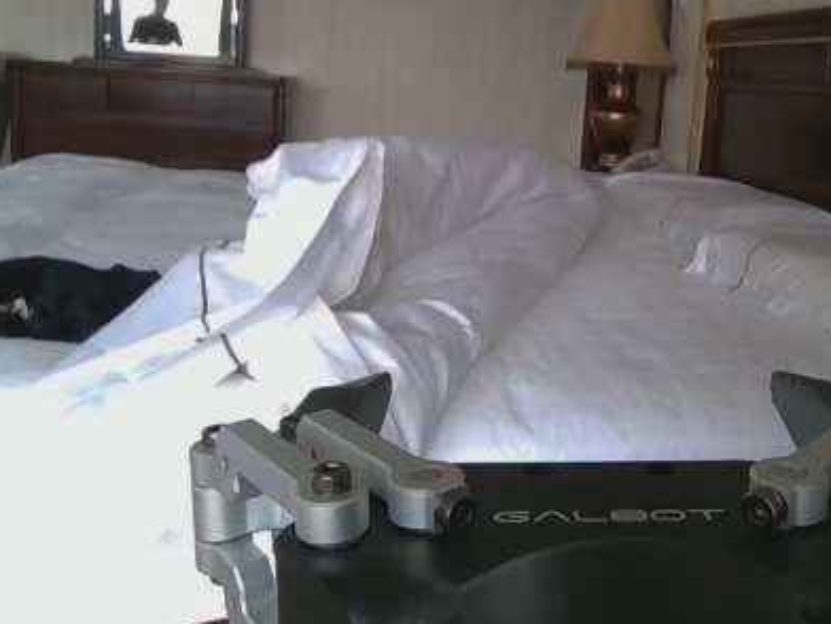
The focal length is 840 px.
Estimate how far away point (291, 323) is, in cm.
84.6
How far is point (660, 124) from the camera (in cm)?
351.1
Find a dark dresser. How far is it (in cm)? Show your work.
Location: (187, 117)
Opposite edges: (11, 108), (285, 120)
Apparent size = √((285 − 11)² + (120 − 108)²) = 274 px
Real size ≈ 114.5 cm
Distance = focal length × real size / apparent size = 840 × 114.5 / 274 = 351.0 cm
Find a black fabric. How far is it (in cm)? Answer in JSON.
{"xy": [22, 298], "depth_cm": 103.6}
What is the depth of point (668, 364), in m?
1.168
